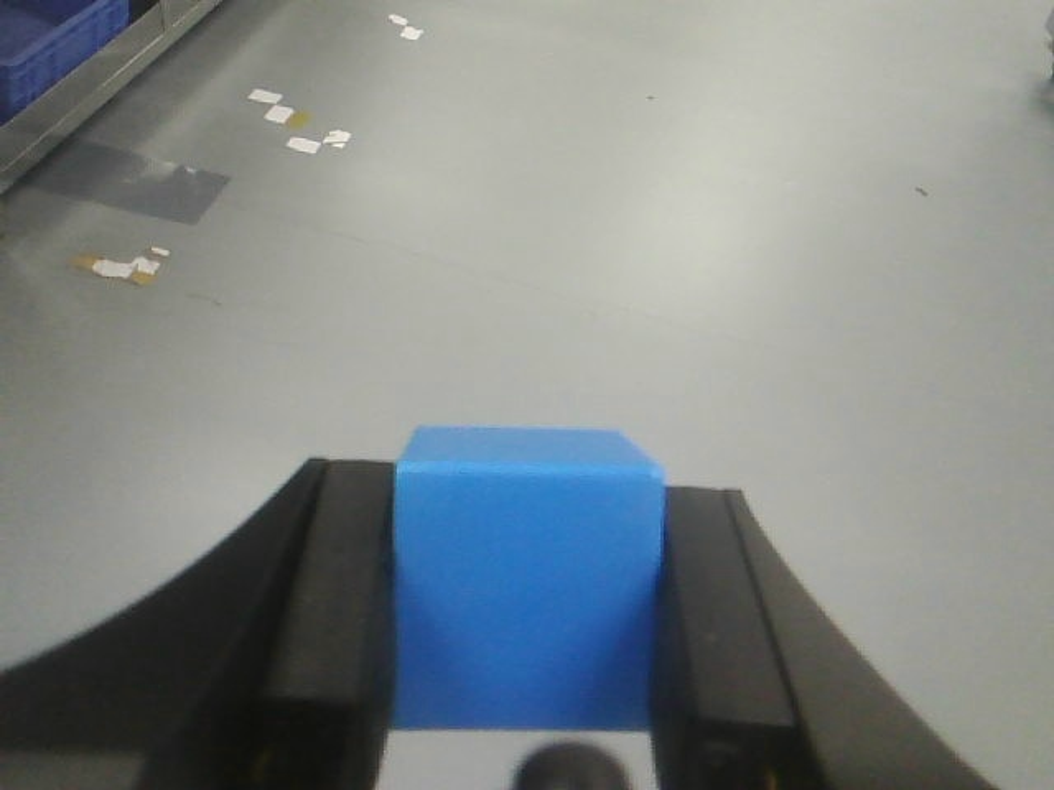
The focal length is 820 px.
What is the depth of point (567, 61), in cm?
216.6
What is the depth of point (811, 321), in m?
1.55
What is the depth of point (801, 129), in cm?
205.9
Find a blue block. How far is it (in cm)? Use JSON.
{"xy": [527, 601], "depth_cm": 10.6}
